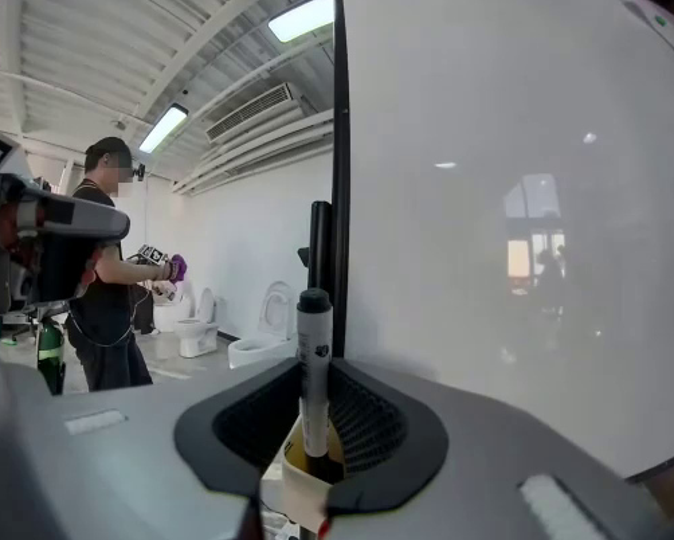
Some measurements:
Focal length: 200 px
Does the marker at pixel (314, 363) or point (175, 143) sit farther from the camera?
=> point (175, 143)
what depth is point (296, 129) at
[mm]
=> 1722 millimetres
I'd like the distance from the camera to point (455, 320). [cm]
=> 16 centimetres
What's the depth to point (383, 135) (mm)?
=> 186 millimetres
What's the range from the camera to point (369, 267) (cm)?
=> 19 centimetres
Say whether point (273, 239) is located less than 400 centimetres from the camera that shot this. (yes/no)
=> yes
